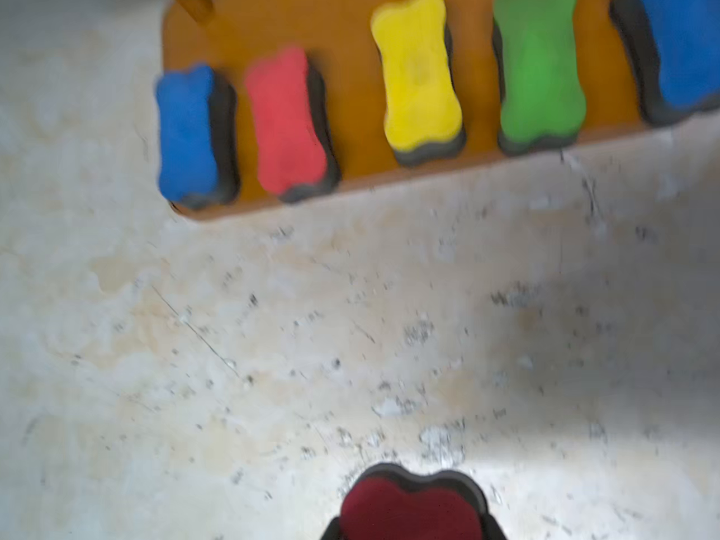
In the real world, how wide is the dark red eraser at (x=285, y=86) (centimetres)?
3.7 centimetres
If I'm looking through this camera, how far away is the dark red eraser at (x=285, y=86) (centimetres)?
19.4 centimetres
